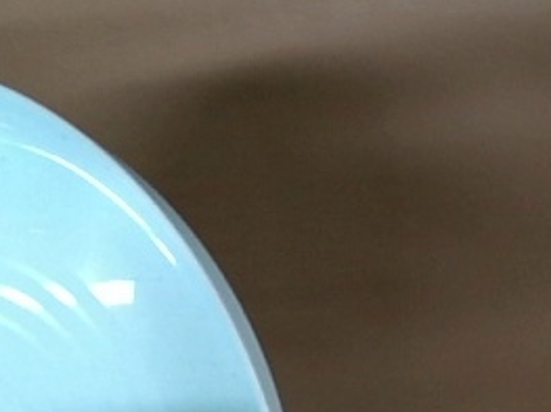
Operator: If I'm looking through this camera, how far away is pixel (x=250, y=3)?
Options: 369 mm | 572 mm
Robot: 369 mm
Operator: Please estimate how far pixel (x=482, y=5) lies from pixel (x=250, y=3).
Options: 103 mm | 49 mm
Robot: 103 mm
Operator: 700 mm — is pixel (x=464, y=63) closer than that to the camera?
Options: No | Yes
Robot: Yes
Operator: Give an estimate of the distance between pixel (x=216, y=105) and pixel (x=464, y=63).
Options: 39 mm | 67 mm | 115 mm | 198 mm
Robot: 115 mm
